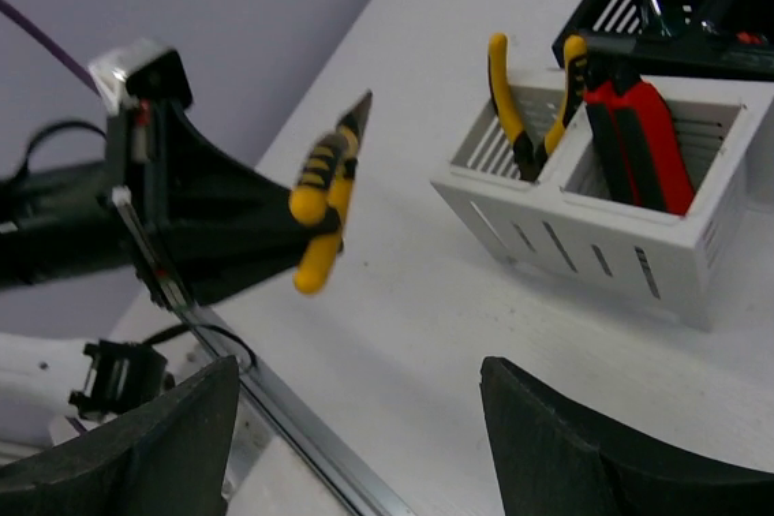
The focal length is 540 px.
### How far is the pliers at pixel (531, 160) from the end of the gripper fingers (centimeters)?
31.0 centimeters from the fingertips.

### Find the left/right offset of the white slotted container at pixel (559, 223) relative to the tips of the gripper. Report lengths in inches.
5.0 inches right, more or less.

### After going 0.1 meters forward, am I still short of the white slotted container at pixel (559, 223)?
Yes

